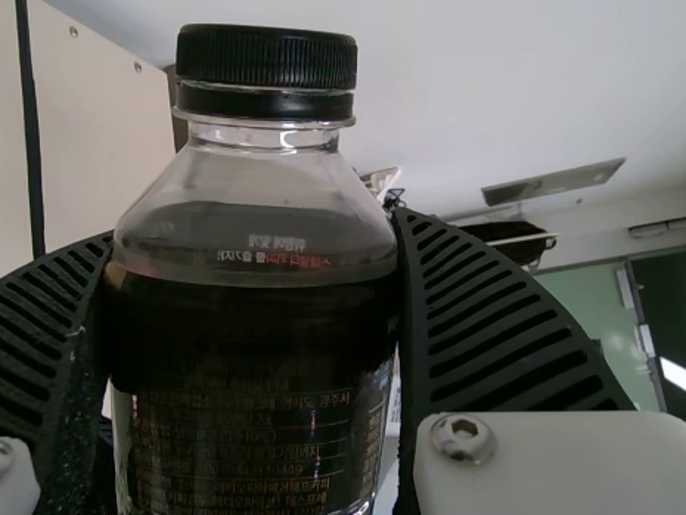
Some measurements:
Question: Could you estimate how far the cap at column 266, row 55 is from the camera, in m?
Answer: 0.098

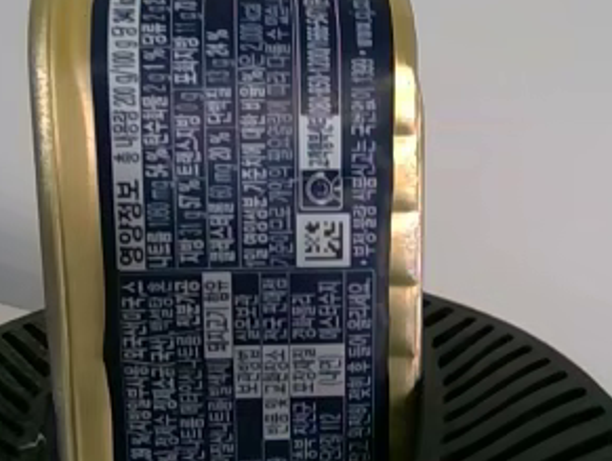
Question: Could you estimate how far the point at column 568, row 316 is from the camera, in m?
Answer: 0.735

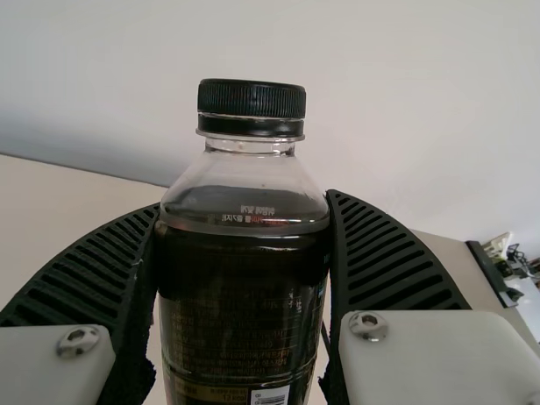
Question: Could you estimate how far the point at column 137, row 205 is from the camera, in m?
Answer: 0.565

